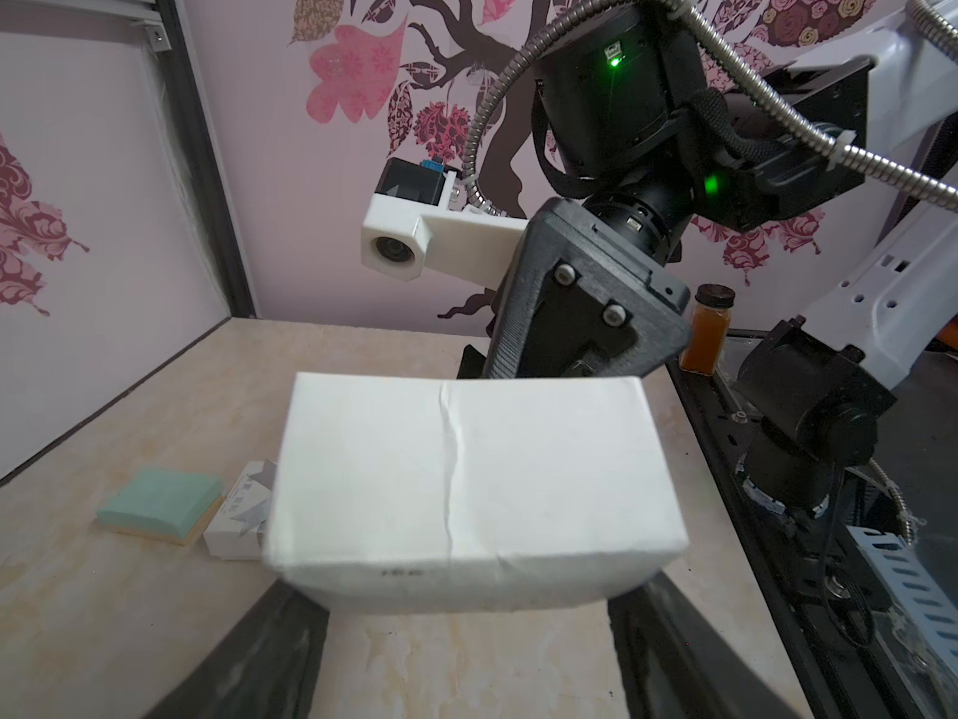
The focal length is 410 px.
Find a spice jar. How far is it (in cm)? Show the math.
Position in the image: (714, 297)
Edge pixels: (697, 372), (718, 284)
Span in the image = √((718 − 697)² + (372 − 284)²) = 90 px
Physical span ≈ 11.5 cm
Distance = focal length × physical span / span in the image = 410 × 11.5 / 90 = 52.4 cm
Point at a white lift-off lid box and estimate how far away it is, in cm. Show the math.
Position in the image: (460, 494)
Edge pixels: (274, 492), (676, 498)
Span in the image = √((676 − 274)² + (498 − 492)²) = 402 px
Physical span ≈ 6.6 cm
Distance = focal length × physical span / span in the image = 410 × 6.6 / 402 = 6.7 cm
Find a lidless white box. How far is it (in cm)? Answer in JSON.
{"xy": [235, 530], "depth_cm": 32.7}
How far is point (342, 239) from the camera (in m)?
0.71
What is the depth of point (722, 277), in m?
0.65
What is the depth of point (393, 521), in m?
0.06
